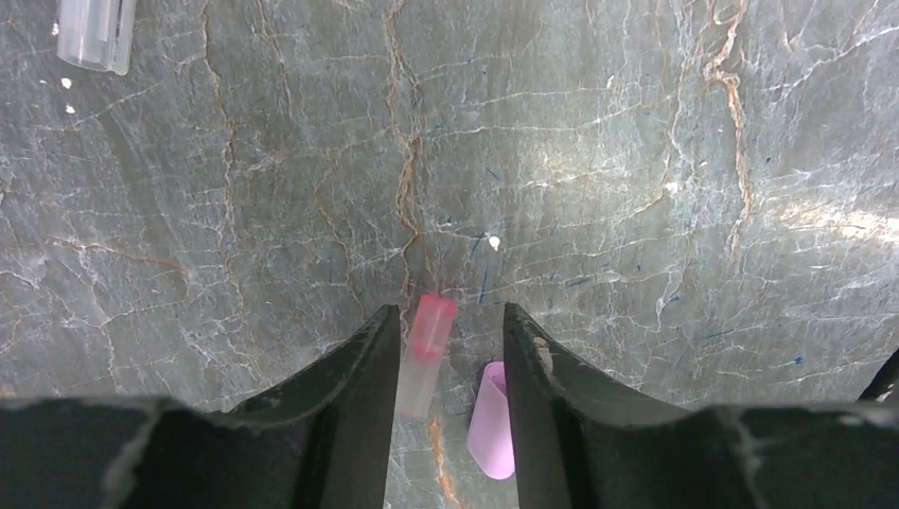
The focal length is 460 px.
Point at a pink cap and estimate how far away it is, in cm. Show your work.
Position in the image: (491, 428)
Edge pixels: (483, 378), (493, 478)
Size in pixels = √((493 − 483)² + (478 − 378)²) = 100 px
True size ≈ 3.8 cm
Distance from the camera = focal length × true size ÷ size in pixels = 460 × 3.8 ÷ 100 = 17.5 cm
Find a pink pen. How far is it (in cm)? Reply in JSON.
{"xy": [435, 315], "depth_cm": 16.0}
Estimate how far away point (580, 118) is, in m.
0.134
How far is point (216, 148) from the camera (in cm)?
13.7
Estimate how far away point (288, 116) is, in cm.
13.3
